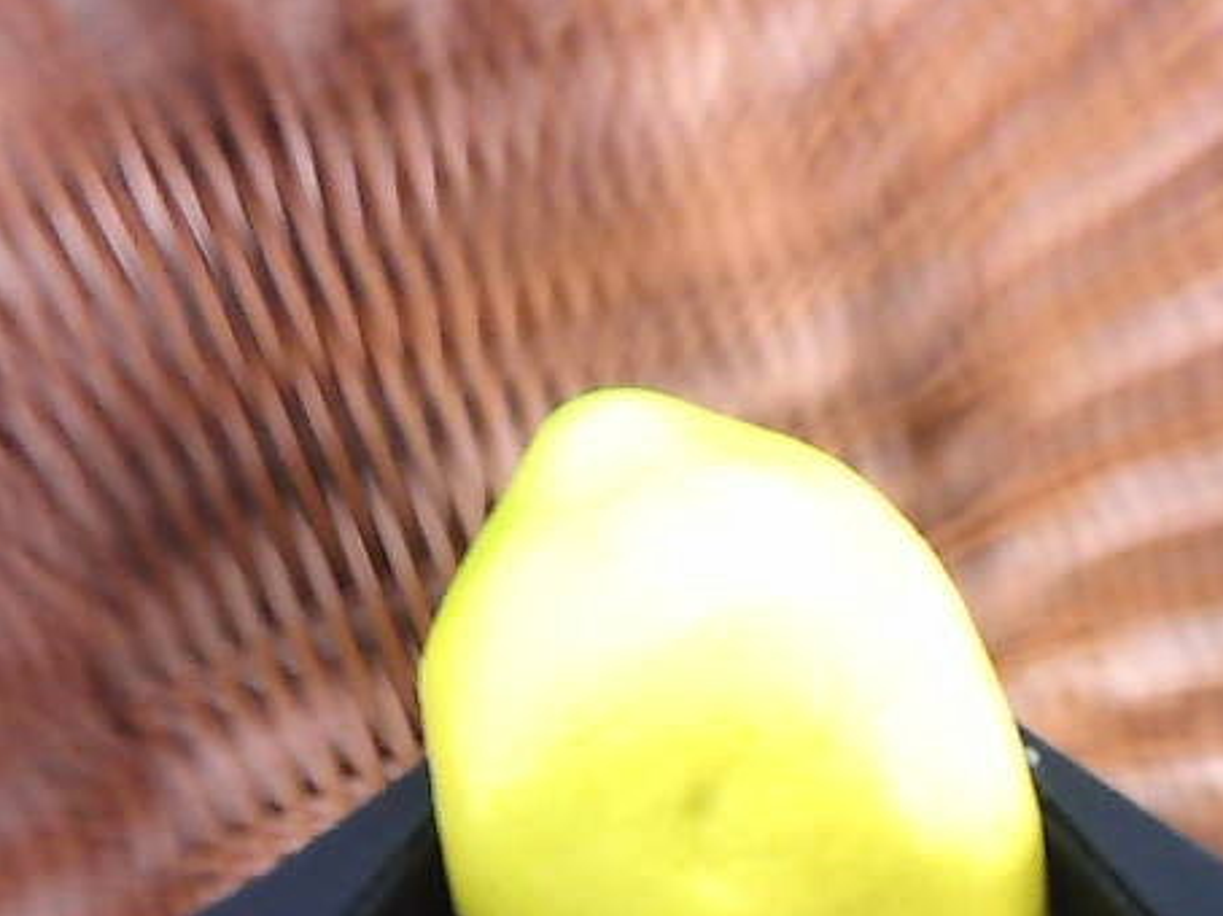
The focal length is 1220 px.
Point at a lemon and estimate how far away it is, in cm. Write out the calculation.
Pixel: (742, 796)
Edge pixels: (432, 771), (1030, 771)
Apparent span = 1030 - 432 = 598 px
True span: about 4.9 cm
Distance from the camera = focal length * true span / apparent span = 1220 * 4.9 / 598 = 10.0 cm
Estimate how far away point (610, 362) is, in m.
0.177
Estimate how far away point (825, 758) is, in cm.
9.2
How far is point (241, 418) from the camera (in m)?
0.167
